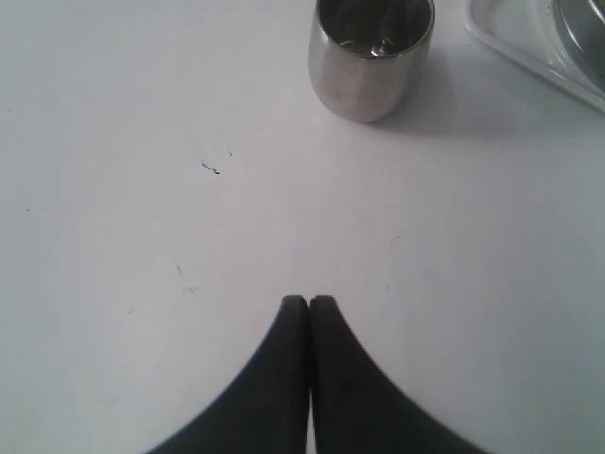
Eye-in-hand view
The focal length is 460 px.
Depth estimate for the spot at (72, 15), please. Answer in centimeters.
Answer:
I'd say 35.3 cm.
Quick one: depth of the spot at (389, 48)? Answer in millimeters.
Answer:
Around 311 mm.
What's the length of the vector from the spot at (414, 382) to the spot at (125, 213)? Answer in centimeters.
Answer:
Roughly 19.8 cm.
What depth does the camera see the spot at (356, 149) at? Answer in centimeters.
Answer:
Depth: 31.3 cm.
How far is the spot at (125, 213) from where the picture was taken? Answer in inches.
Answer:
The spot at (125, 213) sits about 11.5 in away.
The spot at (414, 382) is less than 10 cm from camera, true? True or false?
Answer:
false
